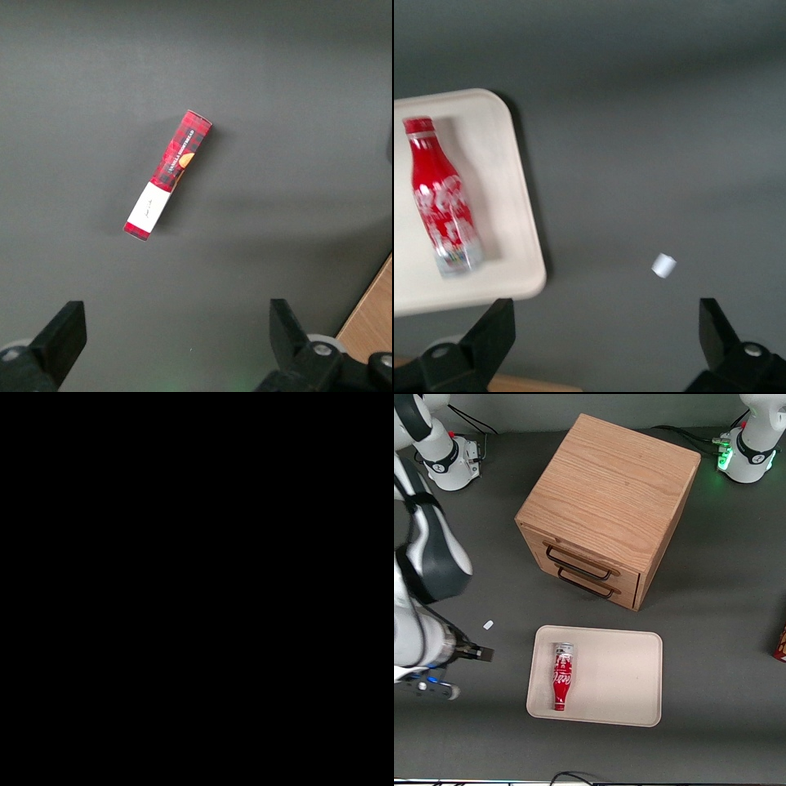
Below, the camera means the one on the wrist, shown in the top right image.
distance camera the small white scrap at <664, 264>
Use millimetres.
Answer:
That's 429 millimetres.
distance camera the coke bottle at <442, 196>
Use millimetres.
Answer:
That's 349 millimetres.
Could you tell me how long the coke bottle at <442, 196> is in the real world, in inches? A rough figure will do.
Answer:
Around 7 inches long.
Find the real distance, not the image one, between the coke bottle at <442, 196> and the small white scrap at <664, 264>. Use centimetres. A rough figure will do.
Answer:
Roughly 29 centimetres in a straight line.
